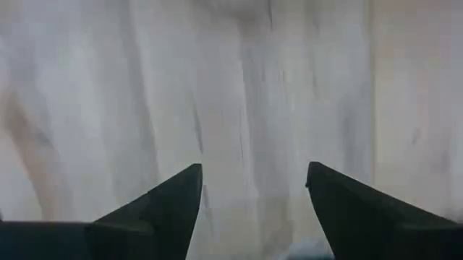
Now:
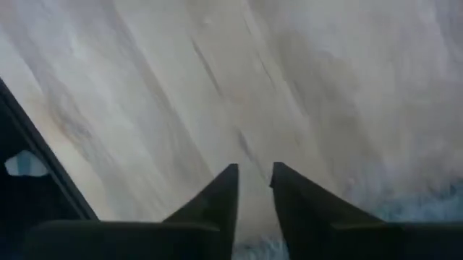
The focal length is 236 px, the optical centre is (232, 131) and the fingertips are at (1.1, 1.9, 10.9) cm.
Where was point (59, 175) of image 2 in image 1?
out of view
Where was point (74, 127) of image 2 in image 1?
[30, 131]
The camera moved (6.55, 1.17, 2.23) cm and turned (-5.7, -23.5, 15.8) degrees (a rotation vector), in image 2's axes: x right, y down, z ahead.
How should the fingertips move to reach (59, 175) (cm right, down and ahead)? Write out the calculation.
Same point in image 1: out of view, so can't triangulate
Depth ~ 22.8 cm
Right of the camera ~ -17.0 cm
Down from the camera ~ 4.3 cm
Offset = (right, down, depth) - fingertips = (-17.0, 4.3, 22.8) - (1.1, 1.9, 10.9) = (-18.1, 2.4, 11.9) cm
If I closed now, would that point be between the fingertips? no
